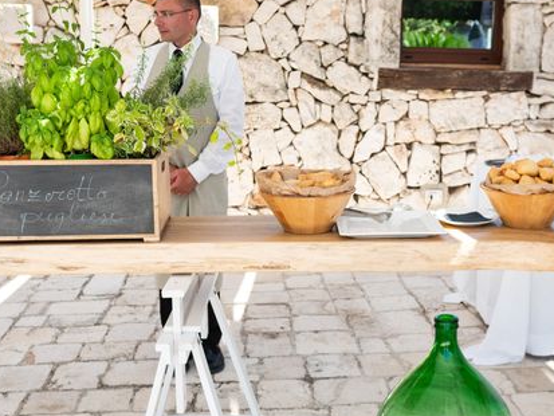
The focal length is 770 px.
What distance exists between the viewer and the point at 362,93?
6823 mm

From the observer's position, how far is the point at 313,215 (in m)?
2.39

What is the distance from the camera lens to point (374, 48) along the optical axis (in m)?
6.71

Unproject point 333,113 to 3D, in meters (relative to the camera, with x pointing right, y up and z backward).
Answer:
(0.51, 0.85, -6.87)

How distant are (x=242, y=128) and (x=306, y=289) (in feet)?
5.76

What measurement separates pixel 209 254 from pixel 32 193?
0.54m

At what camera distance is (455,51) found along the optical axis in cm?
704

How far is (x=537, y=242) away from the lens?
2319 mm

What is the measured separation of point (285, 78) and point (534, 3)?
7.59 ft

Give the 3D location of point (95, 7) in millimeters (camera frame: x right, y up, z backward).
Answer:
(-1536, 1708, -6668)

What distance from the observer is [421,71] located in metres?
6.74

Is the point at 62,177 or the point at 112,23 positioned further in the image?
the point at 112,23

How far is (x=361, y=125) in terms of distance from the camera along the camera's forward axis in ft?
22.6

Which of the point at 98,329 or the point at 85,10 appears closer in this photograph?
the point at 85,10

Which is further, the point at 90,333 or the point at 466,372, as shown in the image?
the point at 90,333

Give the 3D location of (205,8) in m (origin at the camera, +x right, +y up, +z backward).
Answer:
(-0.60, 1.69, -6.59)

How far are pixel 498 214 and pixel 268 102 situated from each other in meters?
4.45

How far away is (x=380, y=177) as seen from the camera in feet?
22.9

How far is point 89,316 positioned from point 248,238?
2.72 meters

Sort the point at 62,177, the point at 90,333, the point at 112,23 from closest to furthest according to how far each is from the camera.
the point at 62,177 < the point at 90,333 < the point at 112,23

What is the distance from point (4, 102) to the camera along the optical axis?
2.37 metres

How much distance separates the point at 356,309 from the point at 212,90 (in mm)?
1859

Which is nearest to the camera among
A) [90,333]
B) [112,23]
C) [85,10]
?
[85,10]
